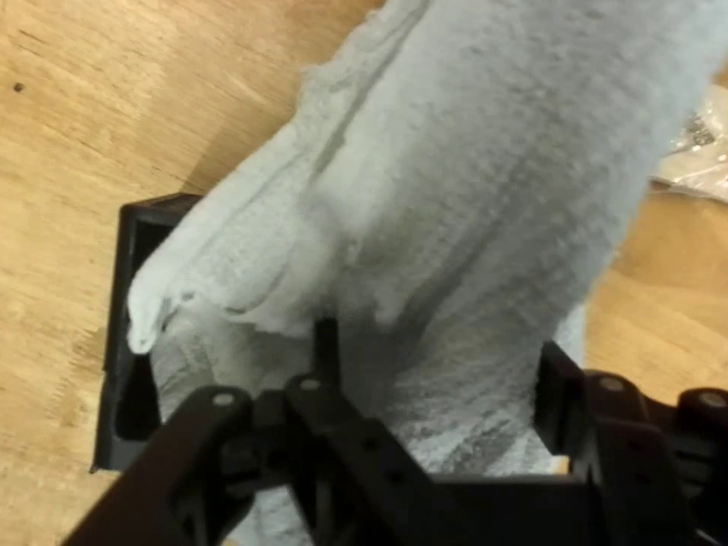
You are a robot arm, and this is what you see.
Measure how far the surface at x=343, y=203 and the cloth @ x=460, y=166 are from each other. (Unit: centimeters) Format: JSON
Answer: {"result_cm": 3.4}
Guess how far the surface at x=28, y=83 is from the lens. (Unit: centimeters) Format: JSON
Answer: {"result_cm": 25.1}
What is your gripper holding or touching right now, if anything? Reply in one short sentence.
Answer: It appears to be holding a pale grey, towel-like fabric between its fingers.
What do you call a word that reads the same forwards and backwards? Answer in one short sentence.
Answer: A word that reads the same both ways is called a palindrome.
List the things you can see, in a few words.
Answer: Grey cloth, black tray-like object, clear plastic, wooden surface, black gripper
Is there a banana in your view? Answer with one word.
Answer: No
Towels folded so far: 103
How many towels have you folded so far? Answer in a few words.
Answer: 103 towels
